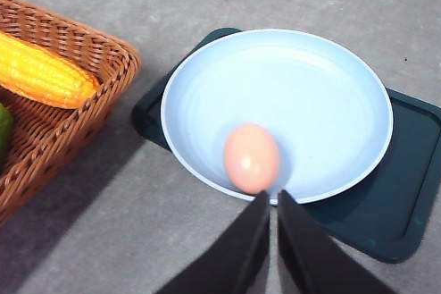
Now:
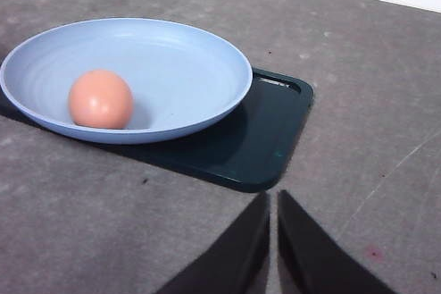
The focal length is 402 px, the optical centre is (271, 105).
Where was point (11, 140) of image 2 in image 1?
[174, 180]
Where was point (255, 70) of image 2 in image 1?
[391, 93]
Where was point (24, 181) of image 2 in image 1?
[190, 230]
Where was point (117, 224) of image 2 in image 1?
[270, 288]
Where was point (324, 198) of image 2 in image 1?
out of view
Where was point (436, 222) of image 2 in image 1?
out of view
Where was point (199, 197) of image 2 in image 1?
hidden
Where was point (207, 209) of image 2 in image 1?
hidden
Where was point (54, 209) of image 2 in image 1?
hidden
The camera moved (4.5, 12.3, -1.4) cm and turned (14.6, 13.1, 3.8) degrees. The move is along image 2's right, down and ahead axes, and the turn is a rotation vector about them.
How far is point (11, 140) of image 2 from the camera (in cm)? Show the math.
Match in image 1: (174, 180)
Lens distortion: small
With the camera's turn undone = (174, 180) rotated by (-14.6, -13.1, -3.8) degrees = (64, 318)
Shift in y = 318 - 140 = 178 px
Pixels from centre = 318 - 105 = 213 px
Depth = (focal length * move down - pixels from centre * move ahead) / shift = (402 * 12.3 - 213 * (-1.4)) / 178 = (4944.6 - (-298.2)) / 178 = 5242.8 / 178 = 29.5 cm
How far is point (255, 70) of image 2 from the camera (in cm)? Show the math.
Match in image 1: (391, 93)
Lens distortion: small
With the camera's turn undone = (391, 93) rotated by (-14.6, -13.1, -3.8) degrees = (299, 191)
Shift in y = 191 - 70 = 121 px
Pixels from centre = 191 - 105 = 86 px
Depth = (focal length * move down - pixels from centre * move ahead) / shift = (402 * 12.3 - 86 * (-1.4)) / 121 = (4944.6 - (-120.4)) / 121 = 5065 / 121 = 41.9 cm
